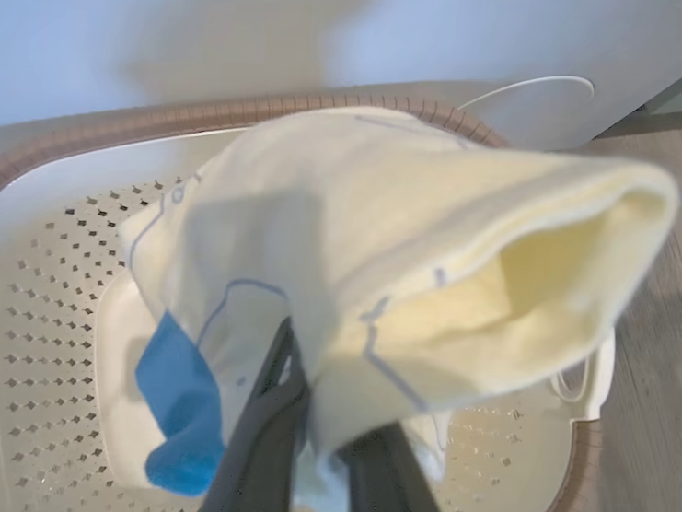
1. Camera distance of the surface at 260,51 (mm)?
Approximately 195 mm.
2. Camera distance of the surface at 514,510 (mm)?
Approximately 212 mm.
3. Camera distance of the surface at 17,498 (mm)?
Approximately 229 mm.
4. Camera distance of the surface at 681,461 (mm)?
Approximately 391 mm.
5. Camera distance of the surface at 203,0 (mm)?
Approximately 162 mm.
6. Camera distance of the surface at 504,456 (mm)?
Approximately 239 mm.
